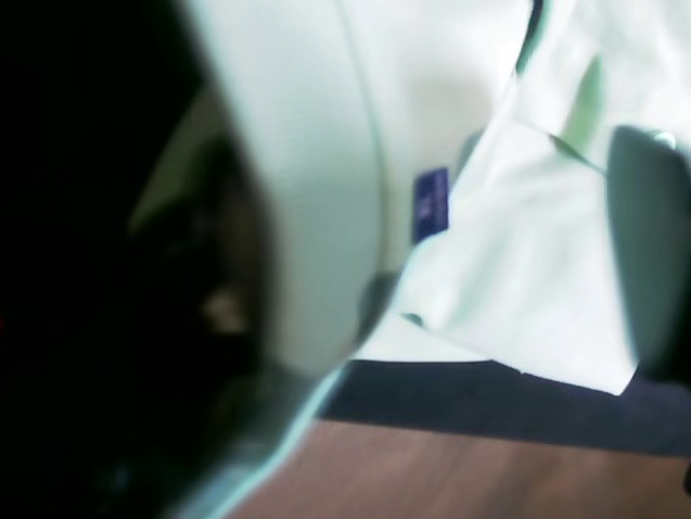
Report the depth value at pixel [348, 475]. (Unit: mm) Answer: 1267 millimeters
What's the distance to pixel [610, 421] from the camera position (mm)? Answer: 301 millimeters
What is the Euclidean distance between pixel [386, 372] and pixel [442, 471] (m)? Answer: 1.198 meters
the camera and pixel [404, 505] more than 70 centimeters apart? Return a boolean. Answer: true
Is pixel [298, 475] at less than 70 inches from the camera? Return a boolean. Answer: true
